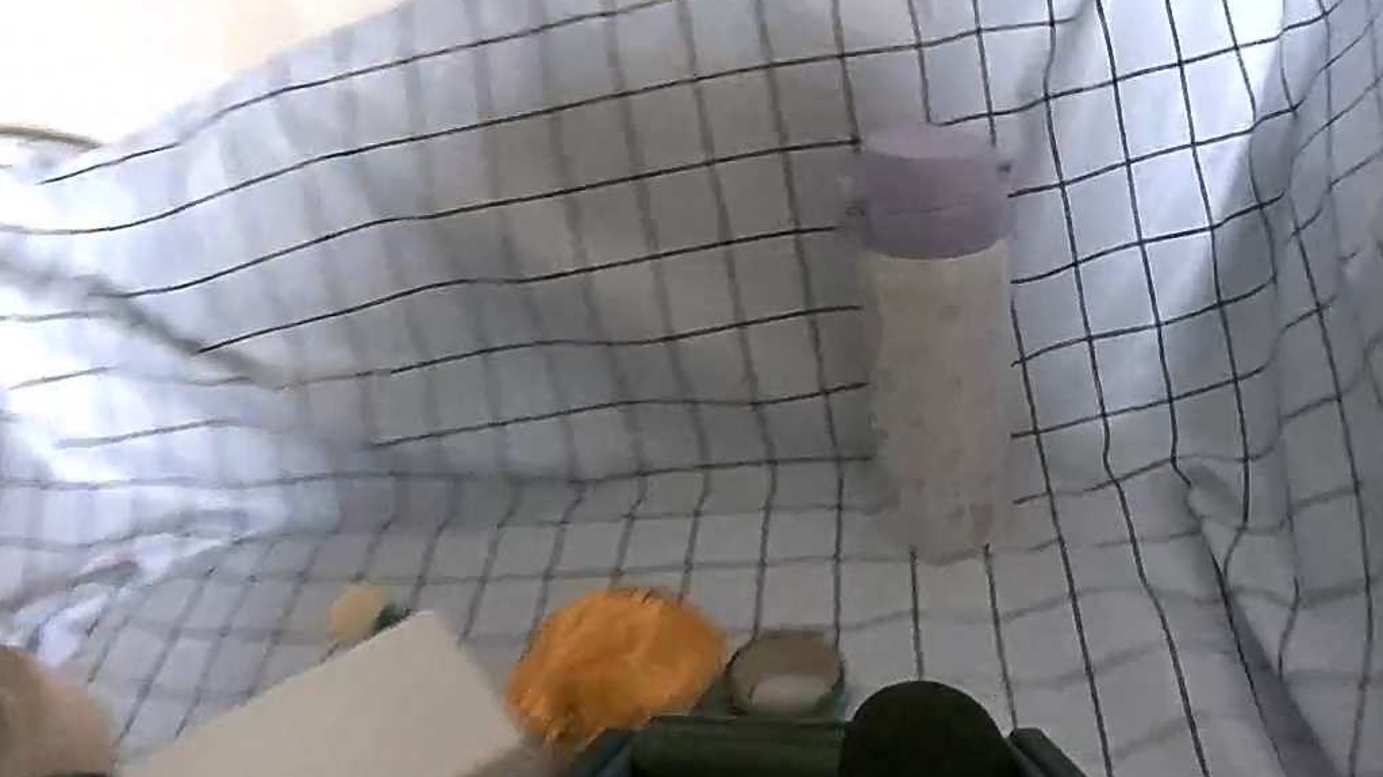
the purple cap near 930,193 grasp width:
5.7 cm
